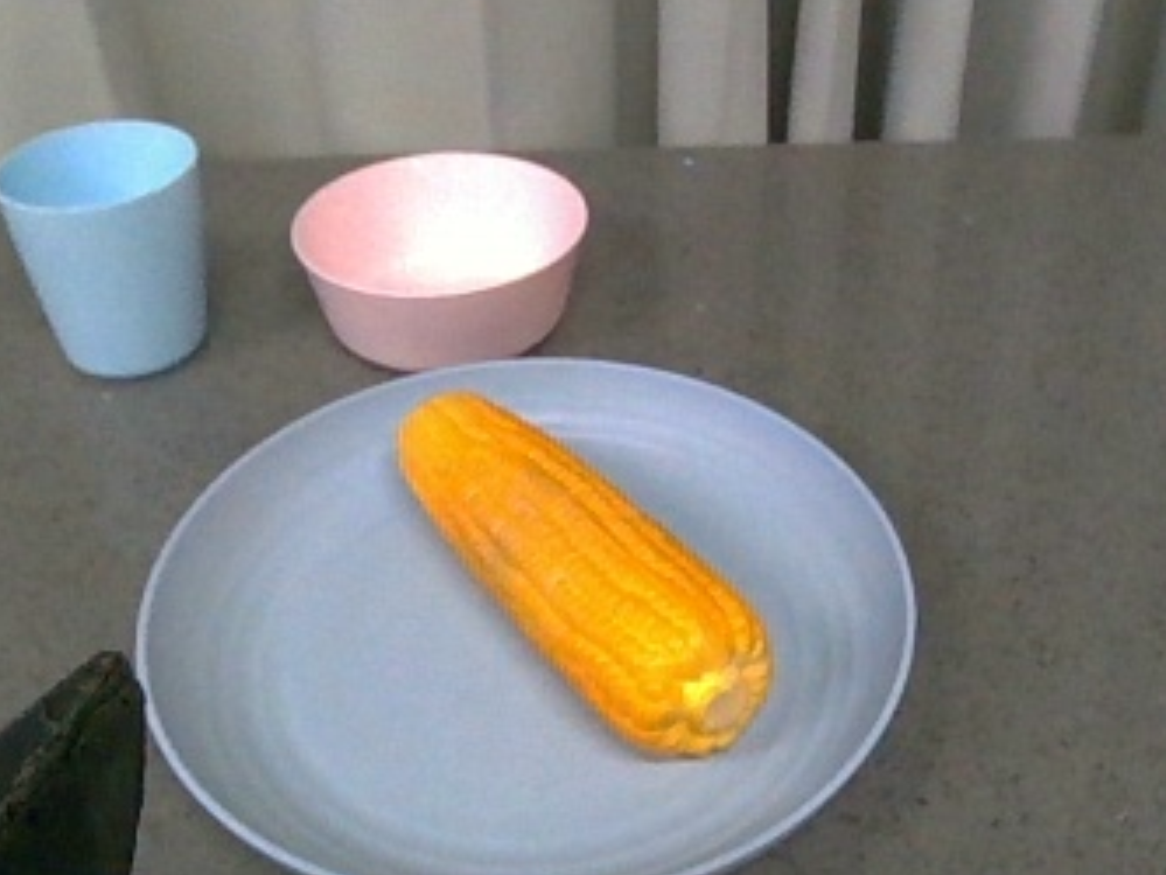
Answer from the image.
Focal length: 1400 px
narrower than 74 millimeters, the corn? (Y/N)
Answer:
Y.
